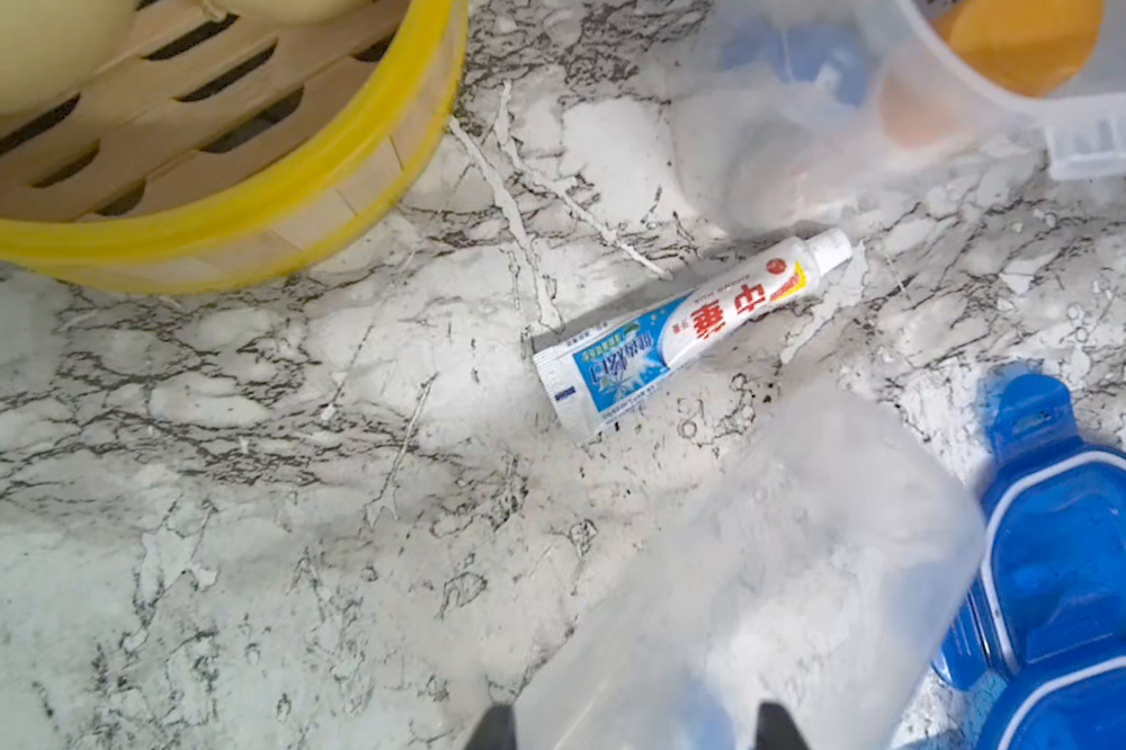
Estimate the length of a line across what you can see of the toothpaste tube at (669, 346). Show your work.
True size ≈ 9.5 cm
Edge pixels: (552, 399), (824, 277)
Size in the image = √((824 - 552)² + (399 - 277)²) = 298 px
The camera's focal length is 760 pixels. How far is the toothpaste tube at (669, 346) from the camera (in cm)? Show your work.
Depth = focal length × true size / size in the image = 760 × 9.5 / 298 = 24.2 cm
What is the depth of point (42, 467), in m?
0.204
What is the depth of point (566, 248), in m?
0.235
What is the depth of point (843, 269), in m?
0.253
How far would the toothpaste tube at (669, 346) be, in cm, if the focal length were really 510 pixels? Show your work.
Depth = focal length × true size / size in the image = 510 × 9.5 / 298 = 16.3 cm
